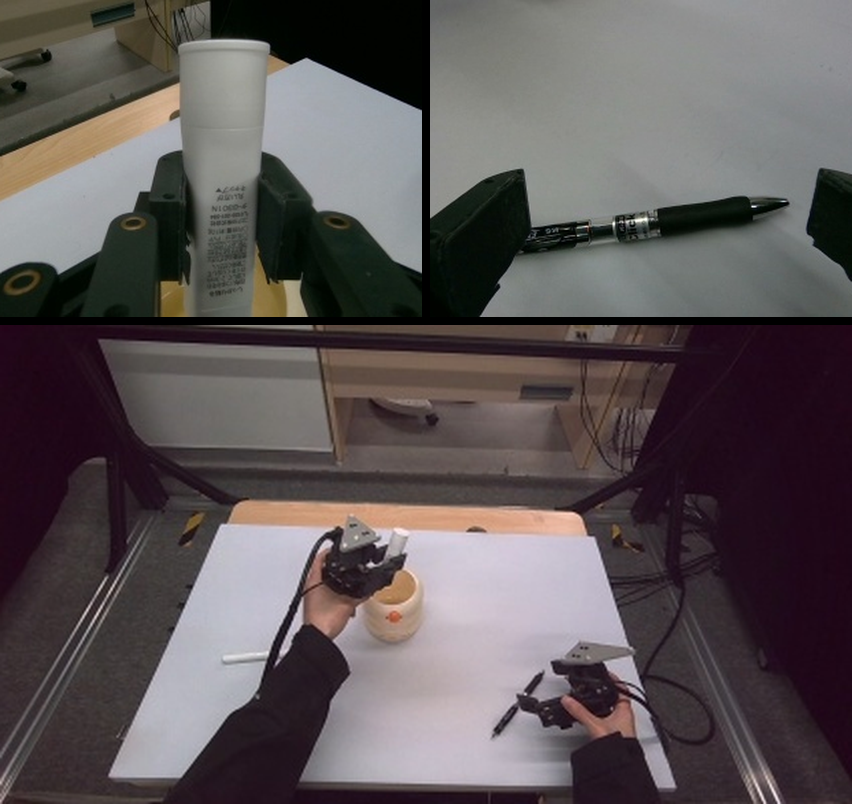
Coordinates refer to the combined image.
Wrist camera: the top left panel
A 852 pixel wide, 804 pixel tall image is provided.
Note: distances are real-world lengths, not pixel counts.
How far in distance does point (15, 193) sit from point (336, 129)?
403 mm

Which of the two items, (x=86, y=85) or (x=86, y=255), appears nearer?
(x=86, y=255)

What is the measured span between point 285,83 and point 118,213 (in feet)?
1.104

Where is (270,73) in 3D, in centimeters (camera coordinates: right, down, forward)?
(10.4, -15.0, 53.6)

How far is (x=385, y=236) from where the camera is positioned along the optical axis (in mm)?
292

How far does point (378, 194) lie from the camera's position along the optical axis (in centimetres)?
33.0

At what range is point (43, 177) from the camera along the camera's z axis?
13.23 inches

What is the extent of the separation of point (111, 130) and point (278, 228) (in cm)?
36.8

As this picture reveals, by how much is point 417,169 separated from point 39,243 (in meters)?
0.411

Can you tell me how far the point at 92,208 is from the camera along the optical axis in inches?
11.32

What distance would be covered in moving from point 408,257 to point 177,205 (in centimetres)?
28.5

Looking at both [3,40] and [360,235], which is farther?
[3,40]

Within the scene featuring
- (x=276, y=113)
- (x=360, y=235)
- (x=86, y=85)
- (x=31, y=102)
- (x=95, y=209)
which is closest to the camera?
(x=360, y=235)

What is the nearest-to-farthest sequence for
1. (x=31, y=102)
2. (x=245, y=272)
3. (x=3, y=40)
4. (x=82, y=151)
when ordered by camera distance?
(x=245, y=272) < (x=82, y=151) < (x=3, y=40) < (x=31, y=102)

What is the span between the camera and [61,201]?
0.291 meters

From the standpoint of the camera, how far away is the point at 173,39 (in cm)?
161.5

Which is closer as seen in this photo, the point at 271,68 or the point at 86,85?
the point at 271,68

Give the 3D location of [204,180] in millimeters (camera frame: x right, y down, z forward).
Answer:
(-2, 6, 84)

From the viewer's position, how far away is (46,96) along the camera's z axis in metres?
1.454

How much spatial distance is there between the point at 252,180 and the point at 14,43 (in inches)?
55.06

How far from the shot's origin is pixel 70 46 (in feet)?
6.186

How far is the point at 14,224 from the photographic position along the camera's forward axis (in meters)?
0.267

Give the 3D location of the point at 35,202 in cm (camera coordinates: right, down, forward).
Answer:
(-18.0, 4.5, 28.6)
